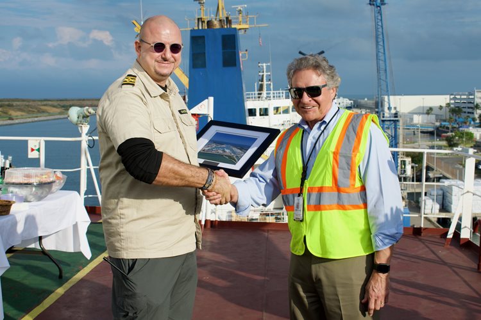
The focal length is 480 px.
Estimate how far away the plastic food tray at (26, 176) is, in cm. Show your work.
Opposite edges: (4, 176), (54, 176)
True size ≈ 33.9 cm
Apparent size = 54 - 4 = 50 px
Depth = focal length × true size / apparent size = 480 × 33.9 / 50 = 325.4 cm
